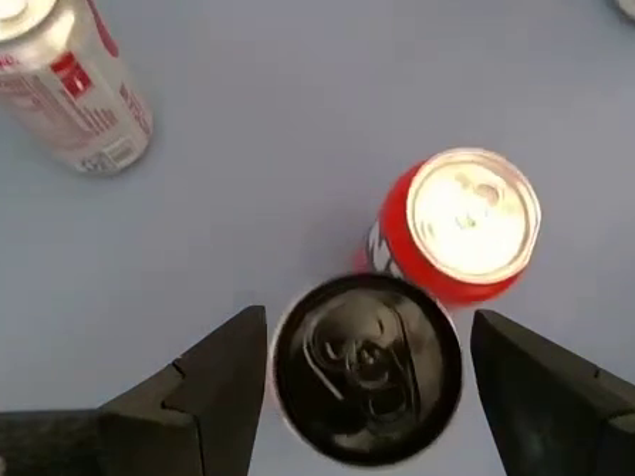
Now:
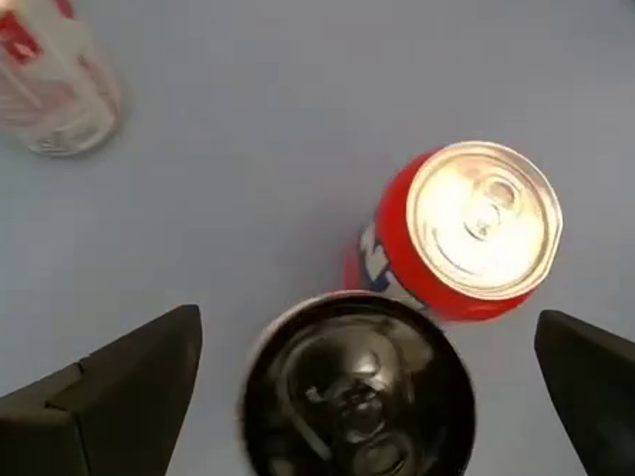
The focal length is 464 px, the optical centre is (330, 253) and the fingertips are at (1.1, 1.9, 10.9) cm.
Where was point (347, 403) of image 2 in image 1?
[360, 358]
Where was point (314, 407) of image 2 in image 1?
[334, 361]
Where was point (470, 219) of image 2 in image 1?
[461, 215]
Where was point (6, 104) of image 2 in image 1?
[60, 131]
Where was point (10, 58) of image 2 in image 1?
[67, 92]
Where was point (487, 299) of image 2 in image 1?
[477, 283]
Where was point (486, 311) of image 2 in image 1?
[476, 294]
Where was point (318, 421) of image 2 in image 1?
[337, 372]
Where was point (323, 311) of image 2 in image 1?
[336, 287]
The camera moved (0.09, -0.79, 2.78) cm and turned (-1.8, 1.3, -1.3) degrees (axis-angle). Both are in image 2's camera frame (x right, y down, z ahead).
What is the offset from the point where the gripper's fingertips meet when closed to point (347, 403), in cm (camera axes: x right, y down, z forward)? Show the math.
Match in image 1: (360, 358)
Lens distortion: small
Corrected for the turn = (360, 358) rotated by (1.8, -1.3, 1.3) degrees = (347, 343)
Parallax in y = 343 - 403 = -60 px
Pixels from centre = 343 - 253 = 90 px
Depth = (focal length · move down - pixels from centre · move ahead) / parallax = (464 · (-0.79) - 90 · 2.78) / (-60) = (-366.56 - 250.2) / (-60) = -616.76 / (-60) = 10.3 cm
Right of the camera = (x - centre x) · depth / focal length = (347 - 330) · 10.3 / 464 = 0.4 cm
Down from the camera = (y - centre y) · depth / focal length = (403 - 253) · 10.3 / 464 = 3.3 cm
Offset = (right, down, depth) - fingertips = (0.4, 3.3, 10.3) - (1.1, 1.9, 10.9) = (-0.7, 1.4, -0.6) cm
Between the fingers? maybe
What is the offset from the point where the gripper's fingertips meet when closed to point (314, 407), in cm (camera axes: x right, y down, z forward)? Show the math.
Match in image 1: (334, 361)
Lens distortion: small
Corrected for the turn = (334, 361) rotated by (1.8, -1.3, 1.3) degrees = (321, 346)
Parallax in y = 346 - 407 = -61 px
Pixels from centre = 346 - 253 = 93 px
Depth = (focal length · move down - pixels from centre · move ahead) / parallax = (464 · (-0.79) - 93 · 2.78) / (-61) = (-366.56 - 258.54) / (-61) = -625.1 / (-61) = 10.2 cm
Right of the camera = (x - centre x) · depth / focal length = (314 - 330) · 10.2 / 464 = -0.4 cm
Down from the camera = (y - centre y) · depth / focal length = (407 - 253) · 10.2 / 464 = 3.4 cm
Offset = (right, down, depth) - fingertips = (-0.4, 3.4, 10.2) - (1.1, 1.9, 10.9) = (-1.5, 1.5, -0.7) cm
Between the fingers? maybe
